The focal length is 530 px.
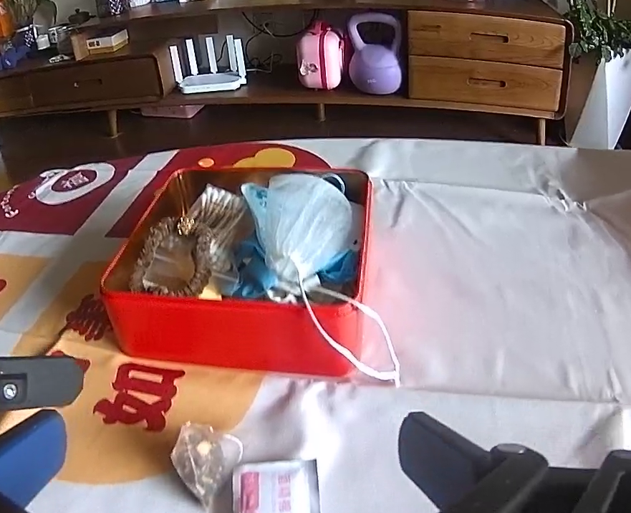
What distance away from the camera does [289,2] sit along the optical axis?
5.109 ft

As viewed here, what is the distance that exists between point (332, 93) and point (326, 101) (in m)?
0.03

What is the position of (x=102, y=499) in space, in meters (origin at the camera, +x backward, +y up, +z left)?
(-0.275, -0.144, 0.124)

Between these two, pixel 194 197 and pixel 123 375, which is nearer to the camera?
pixel 123 375

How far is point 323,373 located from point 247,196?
0.506ft

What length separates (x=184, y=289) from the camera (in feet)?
1.21

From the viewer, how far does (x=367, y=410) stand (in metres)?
0.33

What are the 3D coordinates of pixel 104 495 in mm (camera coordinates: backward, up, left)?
(-277, -143, 123)

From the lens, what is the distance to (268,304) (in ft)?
1.06

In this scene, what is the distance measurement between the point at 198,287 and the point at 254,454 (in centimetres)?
11.9

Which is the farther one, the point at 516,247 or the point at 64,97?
the point at 64,97

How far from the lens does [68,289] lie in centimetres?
44.1

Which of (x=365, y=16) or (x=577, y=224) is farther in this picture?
(x=365, y=16)

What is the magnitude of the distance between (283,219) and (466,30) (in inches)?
53.79

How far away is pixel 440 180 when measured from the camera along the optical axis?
22.11 inches

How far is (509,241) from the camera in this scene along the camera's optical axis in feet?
1.54

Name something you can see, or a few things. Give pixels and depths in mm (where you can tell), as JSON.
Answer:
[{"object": "square red tin box", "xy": [241, 329], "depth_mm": 335}, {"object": "pale blue face mask", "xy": [303, 226], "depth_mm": 360}, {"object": "long wooden cabinet", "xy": [482, 61], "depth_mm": 1507}, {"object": "small clear triangular sachet", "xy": [206, 460]}]

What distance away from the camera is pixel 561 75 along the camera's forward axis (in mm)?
1470
